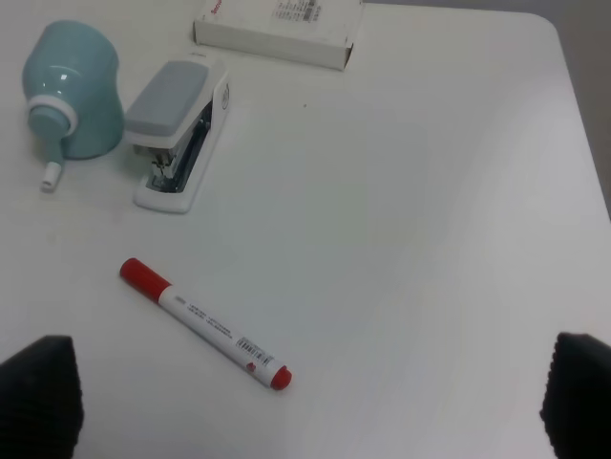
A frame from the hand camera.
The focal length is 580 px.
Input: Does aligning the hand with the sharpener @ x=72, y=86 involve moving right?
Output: nope
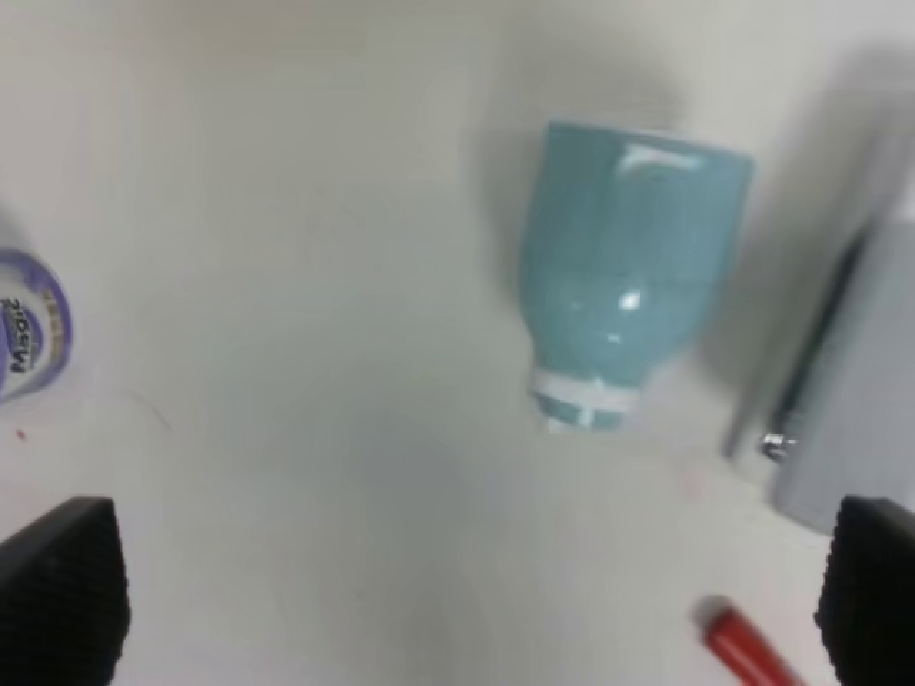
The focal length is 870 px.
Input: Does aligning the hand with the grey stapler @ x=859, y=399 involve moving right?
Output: yep
